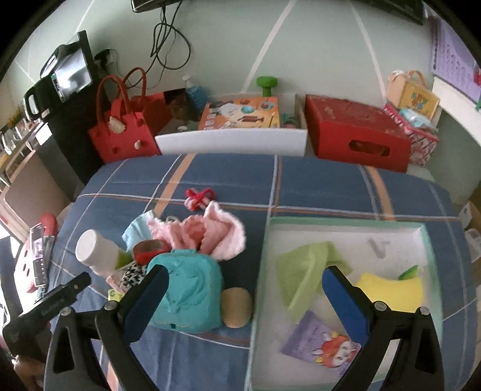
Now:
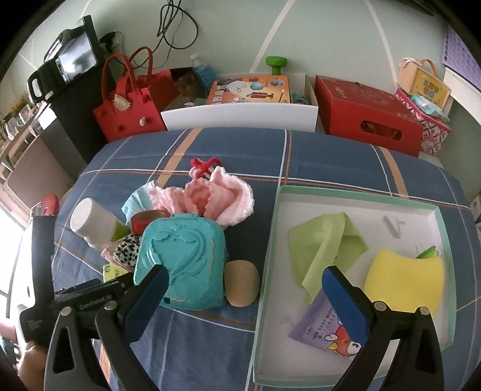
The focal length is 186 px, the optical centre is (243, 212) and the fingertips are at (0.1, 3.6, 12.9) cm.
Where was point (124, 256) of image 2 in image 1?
[131, 286]
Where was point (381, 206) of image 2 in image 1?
[367, 229]
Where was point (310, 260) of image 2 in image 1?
[296, 285]
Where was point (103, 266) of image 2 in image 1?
[108, 290]
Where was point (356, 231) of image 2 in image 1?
[340, 256]
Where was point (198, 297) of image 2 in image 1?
[199, 323]
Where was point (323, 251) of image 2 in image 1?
[308, 277]
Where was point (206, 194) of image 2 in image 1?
[202, 228]
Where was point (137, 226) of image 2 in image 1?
[139, 257]
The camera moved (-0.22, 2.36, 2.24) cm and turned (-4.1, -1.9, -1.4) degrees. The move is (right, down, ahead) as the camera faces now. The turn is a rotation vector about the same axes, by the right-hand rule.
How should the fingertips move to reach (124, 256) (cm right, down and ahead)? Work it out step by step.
Same point in image 1: (131, 286)
Lens distortion: too large to triangulate
Estimated depth: about 15.5 cm
Right of the camera: about -12.0 cm
Down from the camera: about 4.4 cm
From the fingertips = (right, down, depth) - fingertips = (-12.0, 4.4, 15.5) - (0.1, 3.6, 12.9) = (-12.1, 0.8, 2.6) cm
Is that point where the fingertips would close? no
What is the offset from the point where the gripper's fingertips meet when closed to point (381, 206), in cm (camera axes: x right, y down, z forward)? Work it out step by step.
Same point in image 1: (367, 229)
Lens distortion: too large to triangulate
Estimated depth: about 22.0 cm
Right of the camera: about 20.6 cm
Down from the camera: about -0.8 cm
From the fingertips = (right, down, depth) - fingertips = (20.6, -0.8, 22.0) - (0.1, 3.6, 12.9) = (20.5, -4.4, 9.1) cm
Is that point where the fingertips would close? no
